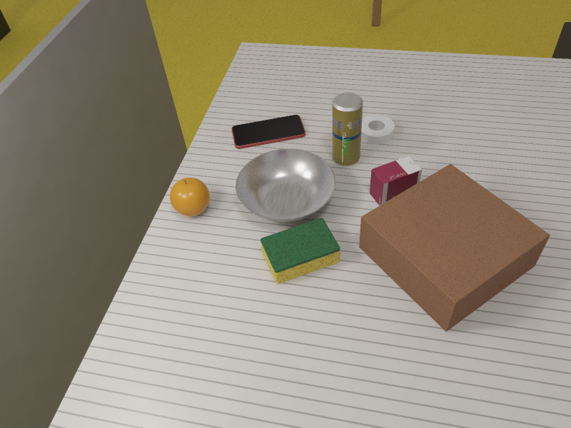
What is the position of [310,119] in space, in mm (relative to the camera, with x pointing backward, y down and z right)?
(-1072, -197, 51)

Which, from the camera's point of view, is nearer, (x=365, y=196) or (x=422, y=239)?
(x=422, y=239)

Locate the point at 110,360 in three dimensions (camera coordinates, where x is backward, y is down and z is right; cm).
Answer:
(-73.7, 21.0, -25.0)

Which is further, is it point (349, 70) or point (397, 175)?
point (349, 70)

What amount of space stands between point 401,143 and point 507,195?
8.65 inches

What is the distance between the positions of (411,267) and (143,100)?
89.0 centimetres

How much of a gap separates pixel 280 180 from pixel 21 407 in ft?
2.179

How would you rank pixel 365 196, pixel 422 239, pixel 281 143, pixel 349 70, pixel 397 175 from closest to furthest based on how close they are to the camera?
pixel 422 239 < pixel 397 175 < pixel 365 196 < pixel 281 143 < pixel 349 70

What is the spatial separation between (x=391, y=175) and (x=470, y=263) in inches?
8.41

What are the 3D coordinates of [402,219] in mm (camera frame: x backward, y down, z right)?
(-774, 8, 177)

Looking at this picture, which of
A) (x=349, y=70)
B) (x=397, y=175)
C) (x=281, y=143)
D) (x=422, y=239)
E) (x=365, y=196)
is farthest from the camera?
(x=349, y=70)

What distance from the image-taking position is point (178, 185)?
2.879 ft

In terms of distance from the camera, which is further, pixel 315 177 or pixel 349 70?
pixel 349 70

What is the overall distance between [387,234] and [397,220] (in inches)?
1.25

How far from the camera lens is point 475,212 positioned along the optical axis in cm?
77.4

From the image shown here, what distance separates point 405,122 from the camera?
104.5 centimetres

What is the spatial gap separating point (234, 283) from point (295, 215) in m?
0.165

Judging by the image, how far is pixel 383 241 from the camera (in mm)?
760

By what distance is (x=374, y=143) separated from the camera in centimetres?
100.6

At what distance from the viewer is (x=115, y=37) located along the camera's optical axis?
3.833 feet

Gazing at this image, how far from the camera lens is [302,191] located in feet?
3.049

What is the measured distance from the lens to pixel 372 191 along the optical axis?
0.906 m

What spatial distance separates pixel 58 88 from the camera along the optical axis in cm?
99.3
